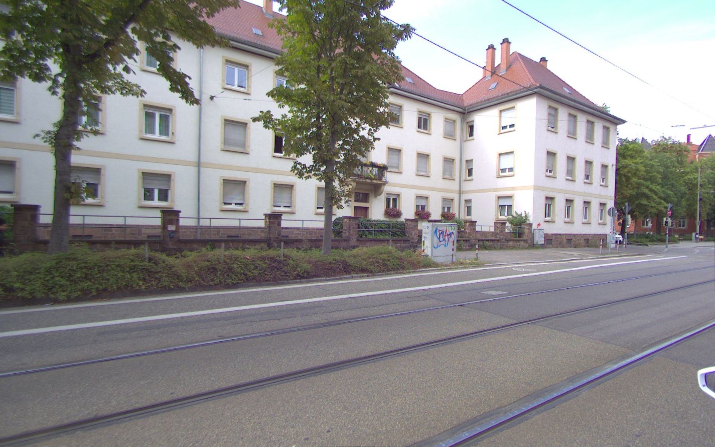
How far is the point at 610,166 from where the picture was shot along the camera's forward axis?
3107 centimetres

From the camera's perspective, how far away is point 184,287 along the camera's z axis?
786cm

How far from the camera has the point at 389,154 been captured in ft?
83.0

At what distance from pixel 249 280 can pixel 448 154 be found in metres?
22.8

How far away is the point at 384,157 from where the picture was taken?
24.8m

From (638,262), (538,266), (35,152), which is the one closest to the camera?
(538,266)

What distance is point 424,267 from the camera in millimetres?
12346

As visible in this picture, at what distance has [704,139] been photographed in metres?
74.6

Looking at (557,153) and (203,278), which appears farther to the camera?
(557,153)

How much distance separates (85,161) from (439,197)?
71.3 ft

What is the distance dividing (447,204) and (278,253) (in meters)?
21.4

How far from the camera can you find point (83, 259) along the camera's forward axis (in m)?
7.23

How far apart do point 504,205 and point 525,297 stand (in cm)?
2005

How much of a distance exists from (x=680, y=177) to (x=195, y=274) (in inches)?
2848

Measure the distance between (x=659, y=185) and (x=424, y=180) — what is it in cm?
4086

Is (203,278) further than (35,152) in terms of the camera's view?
No

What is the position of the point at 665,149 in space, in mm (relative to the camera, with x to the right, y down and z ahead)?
(50141, -12059, 60170)

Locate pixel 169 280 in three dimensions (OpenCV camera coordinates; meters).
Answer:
(-4.05, 1.10, 7.79)

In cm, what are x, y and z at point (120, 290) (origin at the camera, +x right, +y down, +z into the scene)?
(-473, 122, 724)

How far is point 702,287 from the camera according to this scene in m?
9.42

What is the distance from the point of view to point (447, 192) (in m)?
28.4

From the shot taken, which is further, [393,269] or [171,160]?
[171,160]

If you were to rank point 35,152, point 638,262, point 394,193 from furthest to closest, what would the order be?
1. point 394,193
2. point 638,262
3. point 35,152
